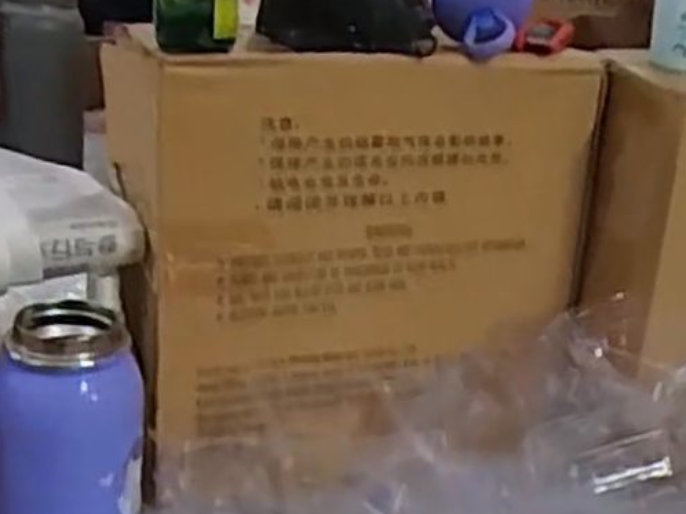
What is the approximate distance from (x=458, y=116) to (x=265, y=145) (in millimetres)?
121

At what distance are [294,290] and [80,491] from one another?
169 millimetres

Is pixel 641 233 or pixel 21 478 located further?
pixel 641 233

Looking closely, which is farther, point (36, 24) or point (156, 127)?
point (36, 24)

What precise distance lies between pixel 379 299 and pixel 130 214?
0.160 m

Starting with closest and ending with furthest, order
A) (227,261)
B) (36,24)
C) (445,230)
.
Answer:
(227,261) < (445,230) < (36,24)

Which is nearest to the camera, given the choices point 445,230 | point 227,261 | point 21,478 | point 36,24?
point 21,478

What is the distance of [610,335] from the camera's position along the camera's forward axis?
2.178ft

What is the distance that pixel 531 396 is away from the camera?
656 mm

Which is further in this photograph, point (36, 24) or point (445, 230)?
point (36, 24)

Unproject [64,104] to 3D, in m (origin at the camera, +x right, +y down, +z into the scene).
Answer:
(-0.277, -0.153, 1.106)

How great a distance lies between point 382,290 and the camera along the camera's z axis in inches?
26.68

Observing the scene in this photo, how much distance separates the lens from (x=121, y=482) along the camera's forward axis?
57.4 cm

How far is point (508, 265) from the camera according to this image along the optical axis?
27.68 inches

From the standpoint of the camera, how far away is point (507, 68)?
0.656 meters

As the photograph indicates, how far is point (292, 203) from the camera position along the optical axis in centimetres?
62.9

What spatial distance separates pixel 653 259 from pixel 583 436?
0.123 meters

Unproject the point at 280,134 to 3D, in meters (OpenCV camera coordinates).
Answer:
(-0.035, -0.069, 0.611)

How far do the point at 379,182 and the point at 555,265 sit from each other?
141 millimetres

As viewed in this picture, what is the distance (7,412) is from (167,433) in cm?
11.4

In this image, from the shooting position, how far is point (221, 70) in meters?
0.590

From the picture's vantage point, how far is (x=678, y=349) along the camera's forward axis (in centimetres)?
67.4

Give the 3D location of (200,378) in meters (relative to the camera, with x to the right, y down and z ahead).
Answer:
(-0.083, 0.071, 0.646)
